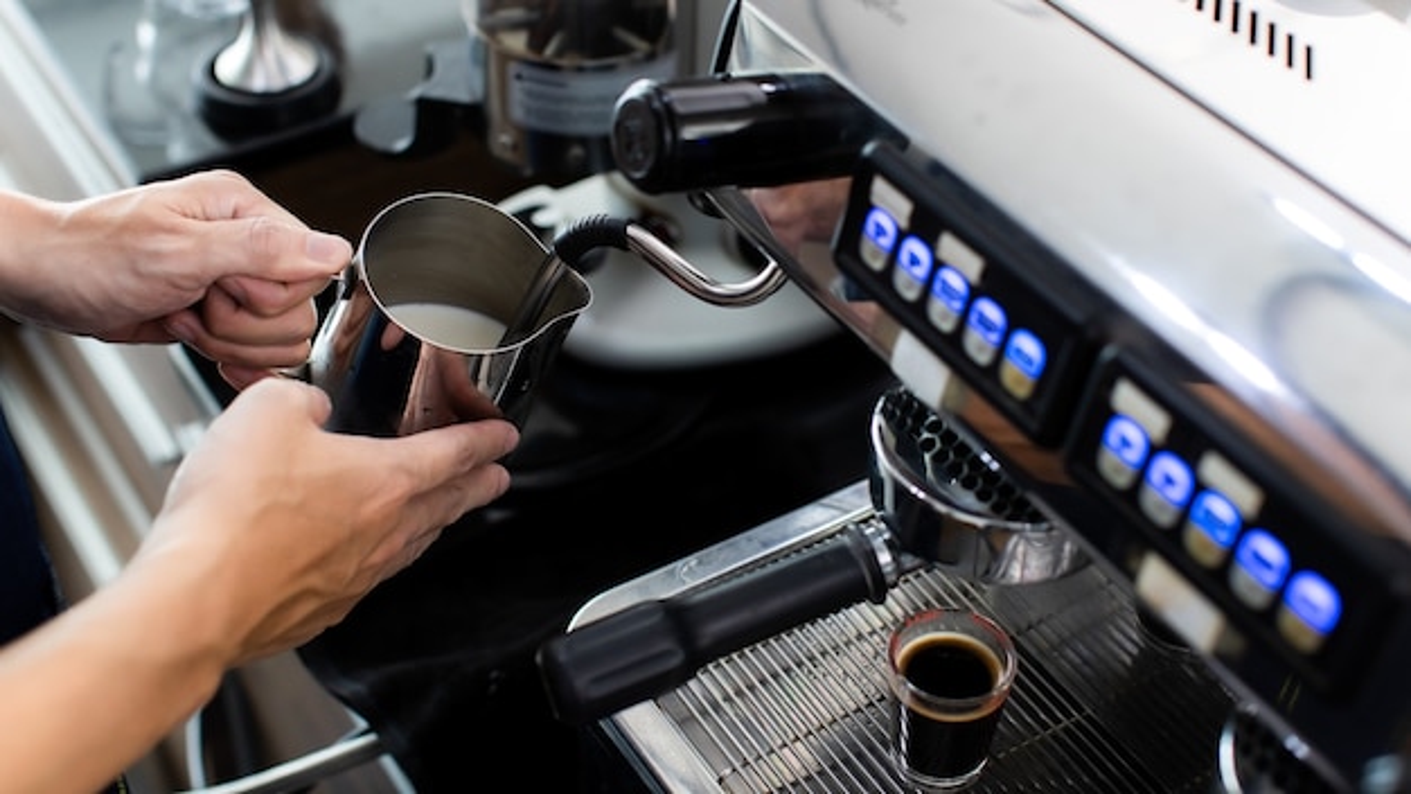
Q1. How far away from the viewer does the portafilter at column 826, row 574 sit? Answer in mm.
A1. 923mm

